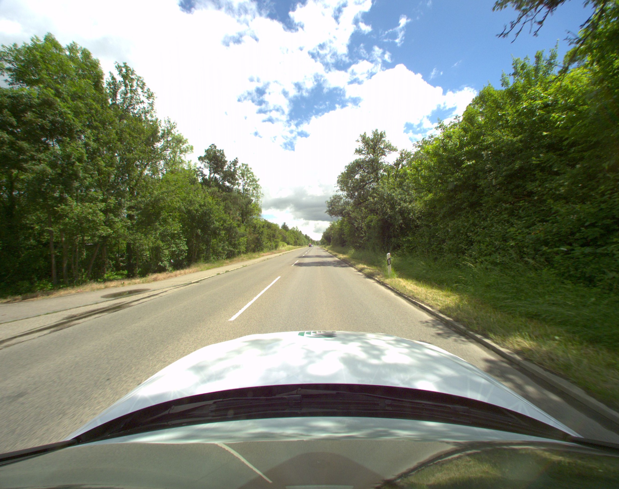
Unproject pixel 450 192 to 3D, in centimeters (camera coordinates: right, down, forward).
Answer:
(658, -242, 1117)

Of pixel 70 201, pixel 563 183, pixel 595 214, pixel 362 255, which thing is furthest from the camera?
pixel 362 255

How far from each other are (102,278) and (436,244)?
17781mm

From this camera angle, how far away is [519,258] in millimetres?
6687

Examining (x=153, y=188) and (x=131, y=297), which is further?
(x=153, y=188)

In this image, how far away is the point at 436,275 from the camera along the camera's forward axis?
8815mm

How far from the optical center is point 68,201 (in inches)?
413

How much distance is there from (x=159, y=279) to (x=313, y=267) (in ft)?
28.8

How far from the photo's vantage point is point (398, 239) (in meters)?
18.5

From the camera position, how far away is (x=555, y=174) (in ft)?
25.3

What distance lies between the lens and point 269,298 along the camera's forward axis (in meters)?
6.71

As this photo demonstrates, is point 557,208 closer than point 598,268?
No

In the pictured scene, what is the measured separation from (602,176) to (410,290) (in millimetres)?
5537

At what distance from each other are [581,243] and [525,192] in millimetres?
3006

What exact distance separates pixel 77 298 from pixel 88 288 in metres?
2.35

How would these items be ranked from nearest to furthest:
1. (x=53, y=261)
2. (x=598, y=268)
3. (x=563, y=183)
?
(x=598, y=268)
(x=563, y=183)
(x=53, y=261)

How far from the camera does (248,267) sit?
62.3 feet

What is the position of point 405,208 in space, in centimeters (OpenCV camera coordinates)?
(612, -230, 1554)

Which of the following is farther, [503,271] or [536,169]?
[536,169]

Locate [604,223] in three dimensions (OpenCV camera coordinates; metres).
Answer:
(7.05, -0.48, 5.62)

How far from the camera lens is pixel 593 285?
514 centimetres

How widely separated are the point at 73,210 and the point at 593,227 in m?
16.4

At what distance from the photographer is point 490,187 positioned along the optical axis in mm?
9077
